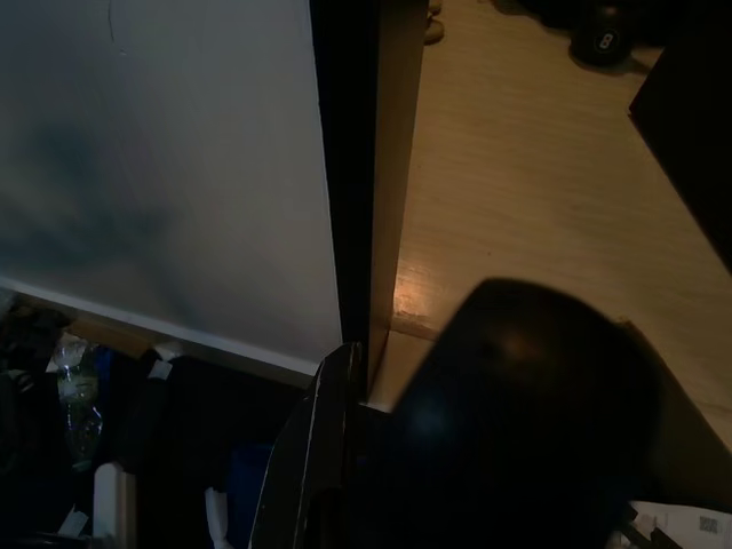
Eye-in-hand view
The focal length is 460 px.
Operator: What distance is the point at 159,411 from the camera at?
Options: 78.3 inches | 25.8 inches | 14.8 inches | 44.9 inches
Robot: 25.8 inches
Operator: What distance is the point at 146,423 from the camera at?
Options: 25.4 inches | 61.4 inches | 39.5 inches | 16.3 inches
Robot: 25.4 inches
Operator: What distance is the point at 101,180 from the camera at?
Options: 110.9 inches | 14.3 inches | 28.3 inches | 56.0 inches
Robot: 14.3 inches
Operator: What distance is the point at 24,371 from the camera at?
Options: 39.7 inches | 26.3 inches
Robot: 26.3 inches
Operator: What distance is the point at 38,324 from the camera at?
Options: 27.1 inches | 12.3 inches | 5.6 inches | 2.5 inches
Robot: 27.1 inches
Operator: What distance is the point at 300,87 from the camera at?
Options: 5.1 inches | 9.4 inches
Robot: 9.4 inches
